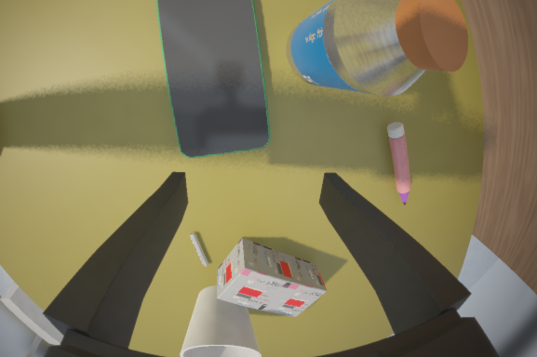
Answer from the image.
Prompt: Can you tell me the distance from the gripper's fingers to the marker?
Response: 15.5 centimetres

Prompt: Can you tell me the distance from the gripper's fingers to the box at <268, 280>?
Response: 11.0 centimetres

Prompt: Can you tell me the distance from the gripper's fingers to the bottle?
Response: 9.8 centimetres

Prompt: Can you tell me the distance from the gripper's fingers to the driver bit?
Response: 12.5 centimetres

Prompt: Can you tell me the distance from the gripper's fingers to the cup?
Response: 15.8 centimetres

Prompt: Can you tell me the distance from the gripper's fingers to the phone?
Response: 9.7 centimetres

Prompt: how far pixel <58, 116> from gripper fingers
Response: 19.6 centimetres

